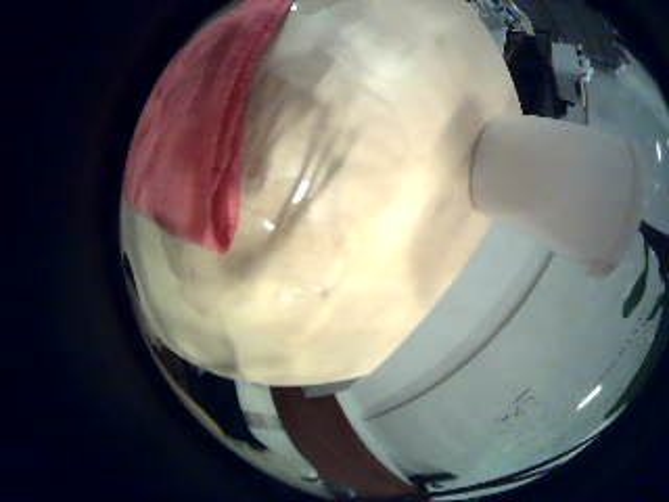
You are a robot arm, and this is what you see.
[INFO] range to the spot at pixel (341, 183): 4.6 in
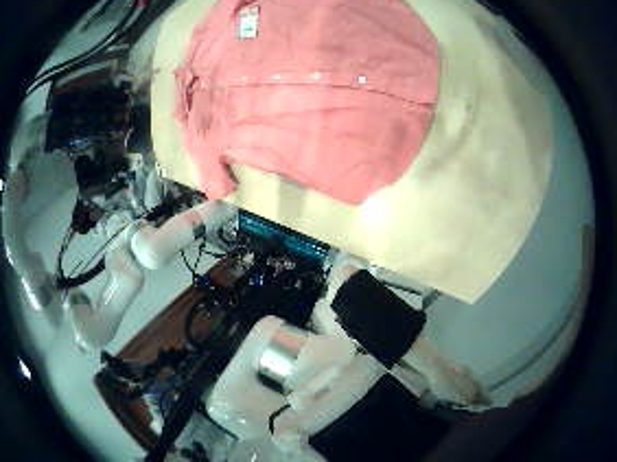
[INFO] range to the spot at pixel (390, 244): 12.6 in
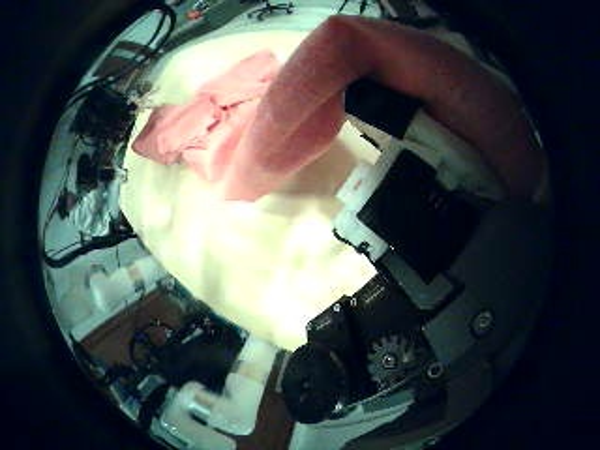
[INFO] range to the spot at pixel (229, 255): 10.8 in
